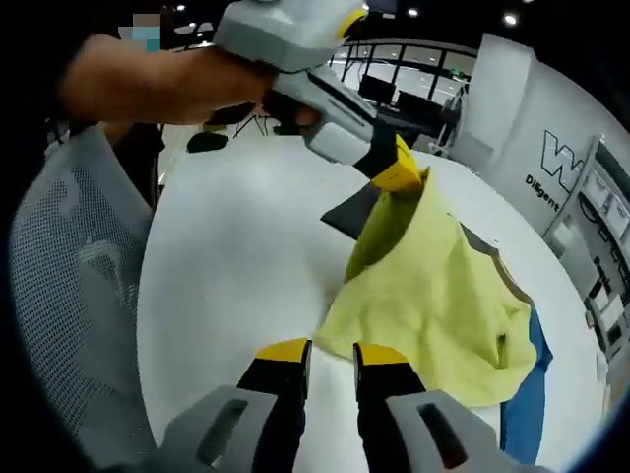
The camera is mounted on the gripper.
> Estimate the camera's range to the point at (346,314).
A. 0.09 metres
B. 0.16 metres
B.
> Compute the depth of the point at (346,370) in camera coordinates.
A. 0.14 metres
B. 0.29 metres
A.
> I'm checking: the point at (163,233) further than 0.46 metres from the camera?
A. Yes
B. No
B.
